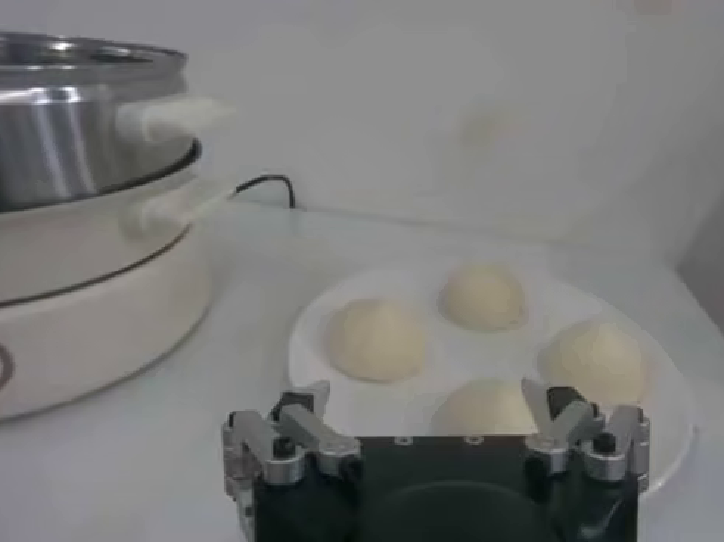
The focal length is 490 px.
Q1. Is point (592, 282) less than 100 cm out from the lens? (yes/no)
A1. Yes.

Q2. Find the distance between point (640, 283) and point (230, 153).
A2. 552 mm.

